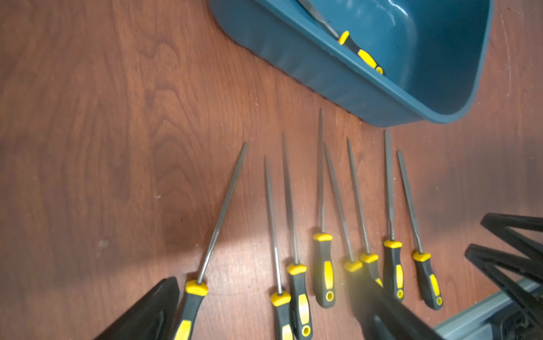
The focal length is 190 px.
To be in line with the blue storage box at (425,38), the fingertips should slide 18 centimetres to the right.
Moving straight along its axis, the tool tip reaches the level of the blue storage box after 20 centimetres.
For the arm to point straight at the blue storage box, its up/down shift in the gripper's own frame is 12 centimetres up.
